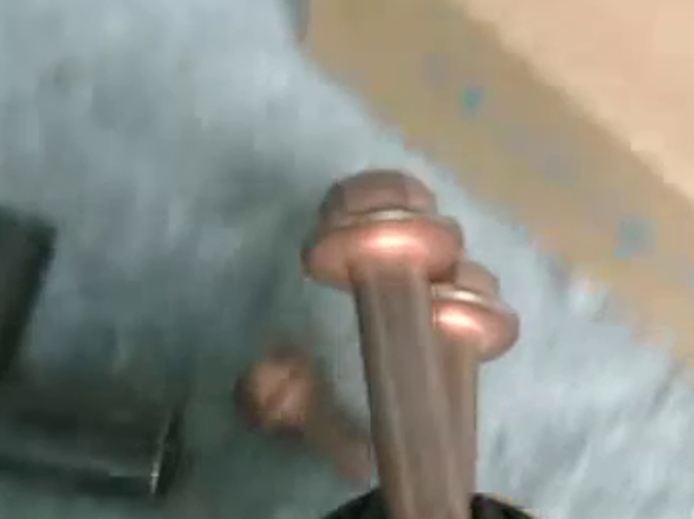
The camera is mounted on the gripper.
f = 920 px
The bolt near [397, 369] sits five inches from the camera.
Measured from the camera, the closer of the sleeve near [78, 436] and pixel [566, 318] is the sleeve near [78, 436].
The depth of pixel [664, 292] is eight inches.
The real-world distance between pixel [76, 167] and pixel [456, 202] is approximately three inches.
